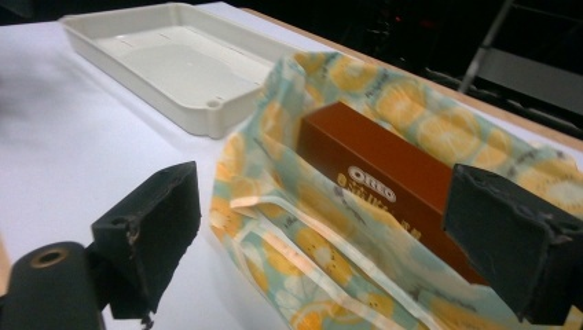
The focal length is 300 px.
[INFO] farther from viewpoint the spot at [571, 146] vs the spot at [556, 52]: spot at [556, 52]
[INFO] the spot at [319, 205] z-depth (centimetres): 20.2
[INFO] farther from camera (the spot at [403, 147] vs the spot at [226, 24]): spot at [226, 24]
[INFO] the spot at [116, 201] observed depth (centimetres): 23.6
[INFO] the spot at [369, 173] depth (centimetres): 21.9
